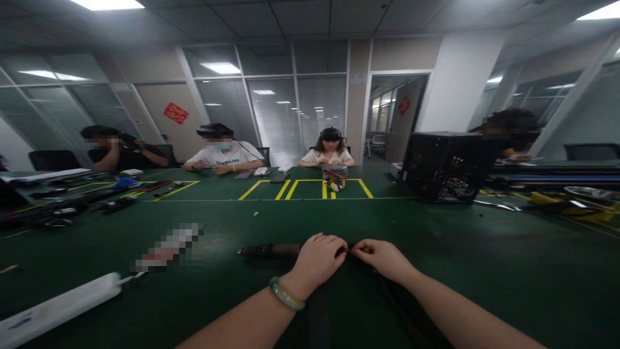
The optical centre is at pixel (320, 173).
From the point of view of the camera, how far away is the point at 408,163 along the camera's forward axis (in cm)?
78.7

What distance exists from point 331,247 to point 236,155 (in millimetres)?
1251

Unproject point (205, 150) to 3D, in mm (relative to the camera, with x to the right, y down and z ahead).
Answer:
(-949, -247, 1233)

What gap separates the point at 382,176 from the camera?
41.28 inches

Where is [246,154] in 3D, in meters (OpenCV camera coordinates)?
(-0.602, -0.207, 1.210)

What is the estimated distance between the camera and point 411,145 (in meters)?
0.755

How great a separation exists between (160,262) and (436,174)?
94.7cm

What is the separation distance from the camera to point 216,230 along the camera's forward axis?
0.487 metres

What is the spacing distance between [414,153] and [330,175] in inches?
17.59

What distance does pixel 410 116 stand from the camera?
2894 mm

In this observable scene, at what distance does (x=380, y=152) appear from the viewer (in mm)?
4853

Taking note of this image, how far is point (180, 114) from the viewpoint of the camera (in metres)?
2.874

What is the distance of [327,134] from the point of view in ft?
4.021

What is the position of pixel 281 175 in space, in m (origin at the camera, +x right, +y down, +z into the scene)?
(-0.282, 0.019, 1.061)

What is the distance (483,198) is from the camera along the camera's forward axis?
2.208 feet

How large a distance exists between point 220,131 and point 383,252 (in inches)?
51.91
